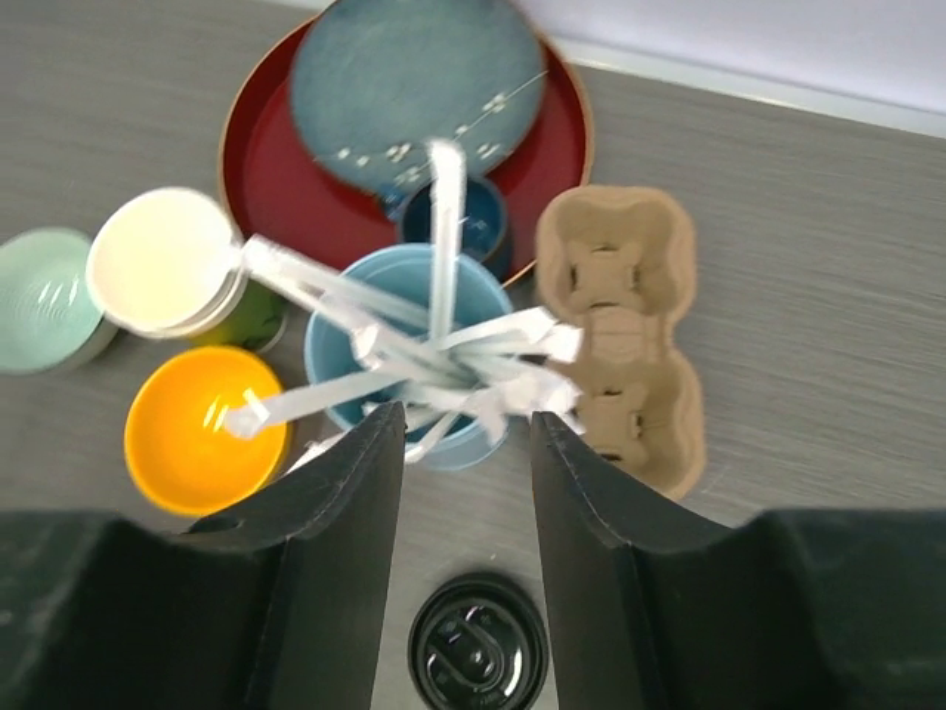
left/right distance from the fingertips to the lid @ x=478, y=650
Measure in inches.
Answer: 0.2 inches right.
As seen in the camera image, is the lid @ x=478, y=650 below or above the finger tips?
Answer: Below.
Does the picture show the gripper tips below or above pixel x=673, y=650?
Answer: Above.
